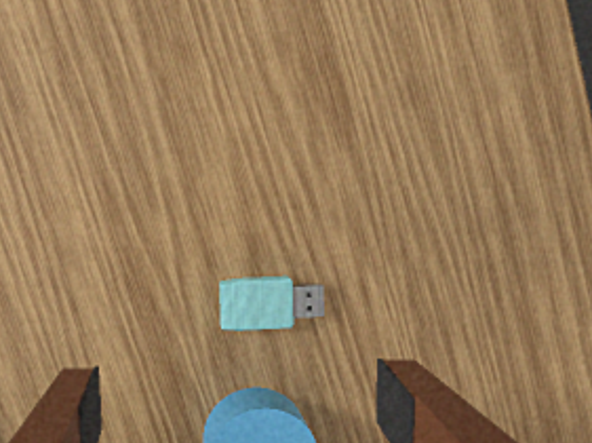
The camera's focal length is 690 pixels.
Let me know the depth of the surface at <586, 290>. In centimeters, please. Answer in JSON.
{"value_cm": 28.8}

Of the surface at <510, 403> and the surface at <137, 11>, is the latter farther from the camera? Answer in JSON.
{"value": false}

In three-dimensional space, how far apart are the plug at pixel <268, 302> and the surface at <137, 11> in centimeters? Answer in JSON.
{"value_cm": 11.5}

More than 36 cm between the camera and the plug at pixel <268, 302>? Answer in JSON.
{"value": false}

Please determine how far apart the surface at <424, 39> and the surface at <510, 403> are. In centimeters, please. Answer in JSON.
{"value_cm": 14.6}

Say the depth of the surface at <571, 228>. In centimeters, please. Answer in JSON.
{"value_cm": 28.4}

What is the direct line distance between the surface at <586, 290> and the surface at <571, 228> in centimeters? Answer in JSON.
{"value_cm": 2.5}

